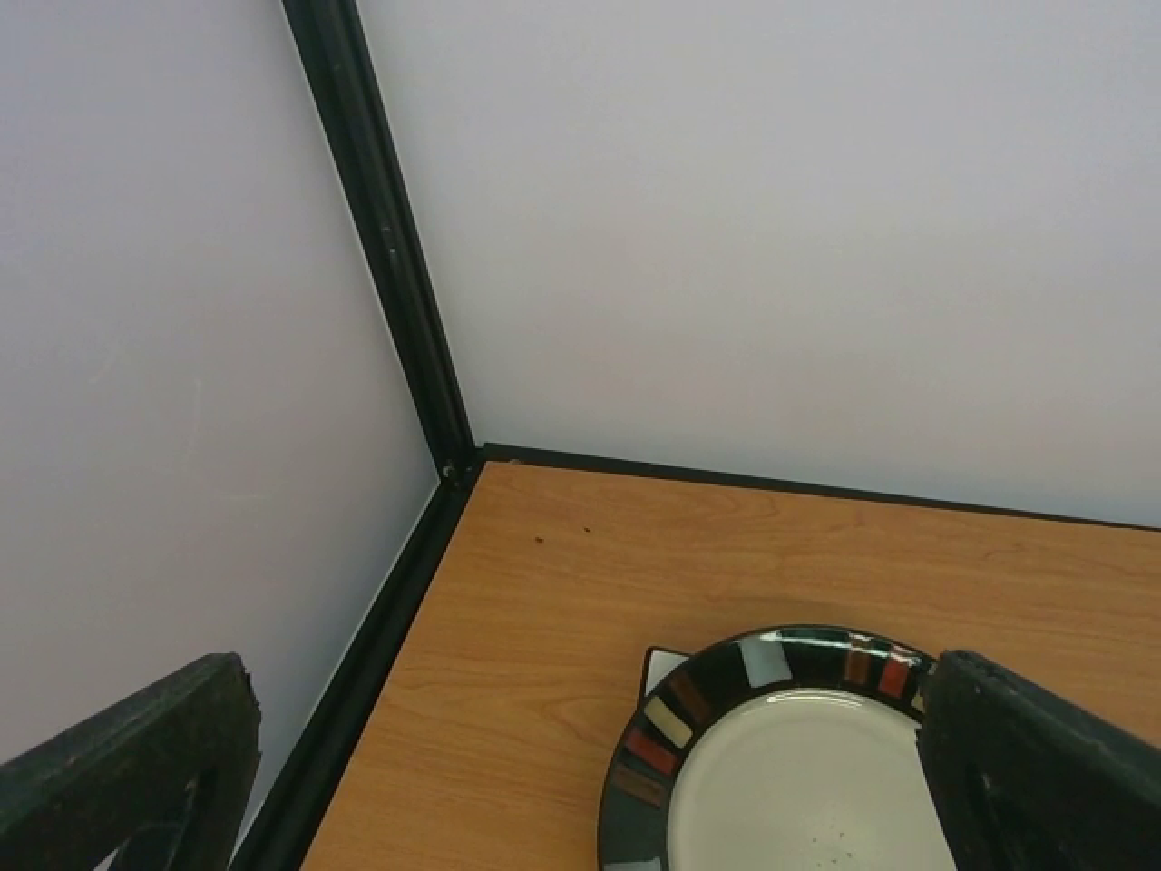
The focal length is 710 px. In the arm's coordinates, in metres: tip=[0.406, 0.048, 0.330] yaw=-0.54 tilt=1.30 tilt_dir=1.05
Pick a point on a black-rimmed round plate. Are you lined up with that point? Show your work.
Black-rimmed round plate: pixel (768, 757)
Going straight down, the gripper lands: below the image
Offset right in the image ≈ 0.074 m
Offset up in the image ≈ 0.121 m
Image right, in the arm's axes = (cos(yaw), sin(yaw)) = (cos(-0.54), sin(-0.54)) = (0.858, -0.514)
Image up, in the arm's axes = (-sin(yaw), cos(yaw)) = (0.514, 0.858)
Move = offset right × image right + offset up × image up = 0.074 × (0.858, -0.514) + 0.121 × (0.514, 0.858) = (0.126, 0.066) m
New position = tip + move = (0.406, 0.048) + (0.126, 0.066) = (0.532, 0.114) m
Distance to move = √(0.126² + 0.066²) = 0.142 m
Lined up (within 0.02 m)? 0.142 ≥ 0.02, so no
